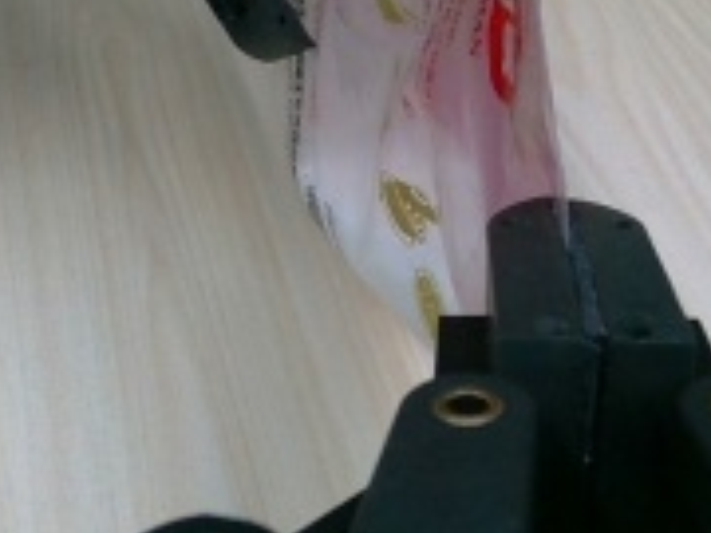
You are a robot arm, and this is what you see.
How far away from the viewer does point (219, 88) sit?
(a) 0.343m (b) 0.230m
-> a
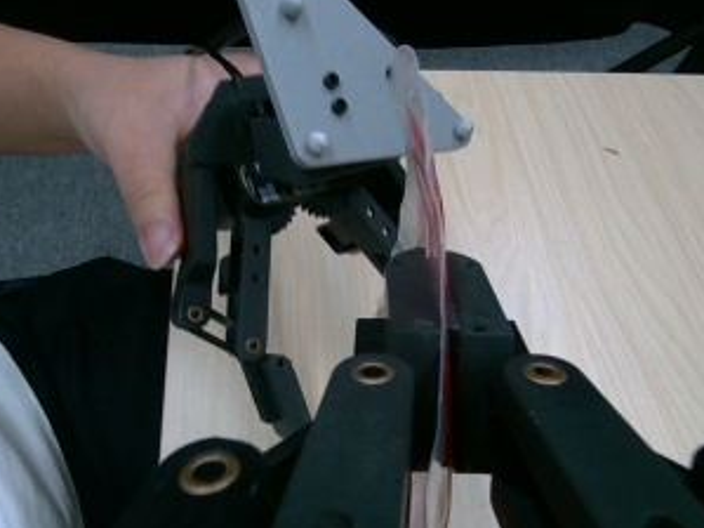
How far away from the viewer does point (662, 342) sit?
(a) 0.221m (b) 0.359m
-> b
